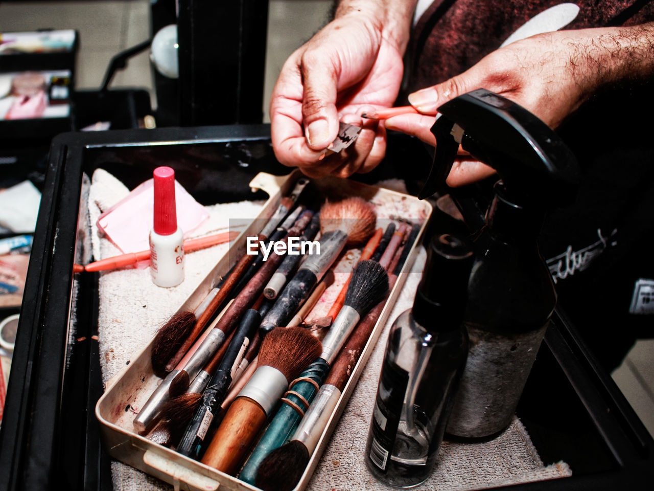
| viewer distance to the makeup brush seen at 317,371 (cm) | 45.9 |
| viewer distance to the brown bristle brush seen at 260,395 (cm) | 43.4 |
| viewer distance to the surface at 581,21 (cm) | 60.3 |
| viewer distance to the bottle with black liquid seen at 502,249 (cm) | 39.8 |
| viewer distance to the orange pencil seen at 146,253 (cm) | 55.0 |
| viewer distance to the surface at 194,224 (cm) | 59.8 |
